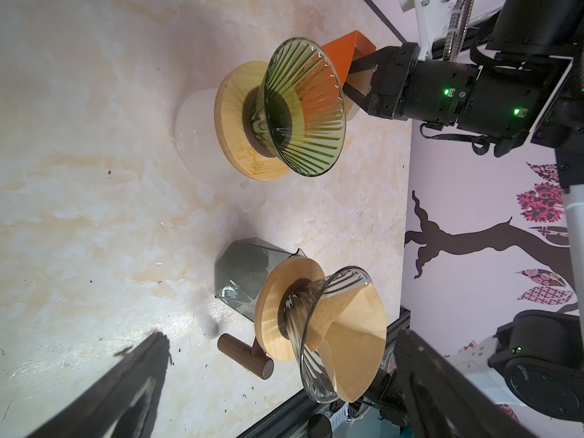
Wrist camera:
- more distant of the surface at 181,129 / the surface at 77,177: the surface at 181,129
- sensor-to-surface at 43,256 distance: 7.6 inches
- viewer distance to the surface at 133,387: 2.9 inches
- the surface at 326,412 minus the surface at 476,57 depth: 10.3 inches
- camera range to the surface at 315,257: 17.7 inches
- d(the surface at 133,387, the surface at 326,412): 21.3 inches
- the surface at 181,129 ↔ the surface at 77,177 distance: 4.1 inches
